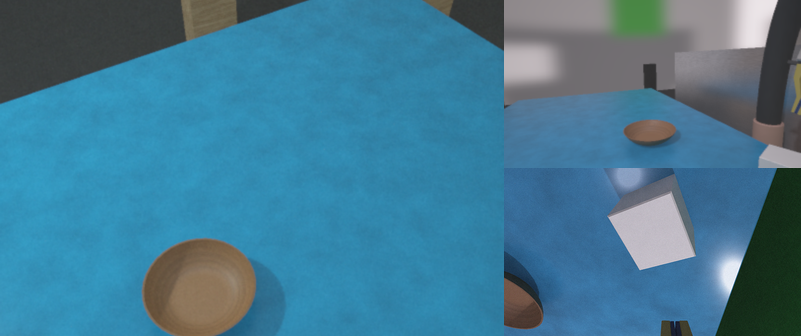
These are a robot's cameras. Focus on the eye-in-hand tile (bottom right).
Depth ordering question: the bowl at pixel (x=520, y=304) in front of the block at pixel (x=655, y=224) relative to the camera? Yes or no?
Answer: No
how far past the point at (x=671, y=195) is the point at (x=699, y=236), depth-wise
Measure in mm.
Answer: It's 85 mm deeper.
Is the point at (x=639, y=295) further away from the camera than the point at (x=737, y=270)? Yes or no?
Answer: Yes
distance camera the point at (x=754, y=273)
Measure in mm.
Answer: About 488 mm from the camera.
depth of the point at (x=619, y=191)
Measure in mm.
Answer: Estimated at 215 mm.
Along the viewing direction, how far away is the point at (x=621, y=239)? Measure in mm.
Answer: Close to 180 mm.
